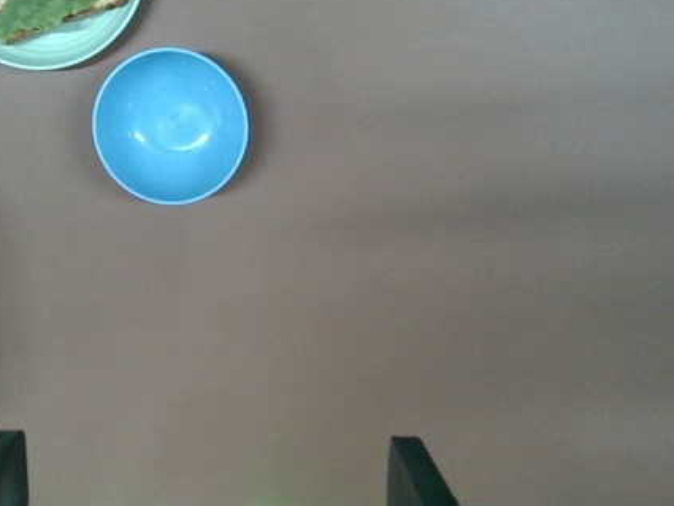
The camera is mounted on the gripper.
| the bowl @ (170, 122) width | 136 mm |
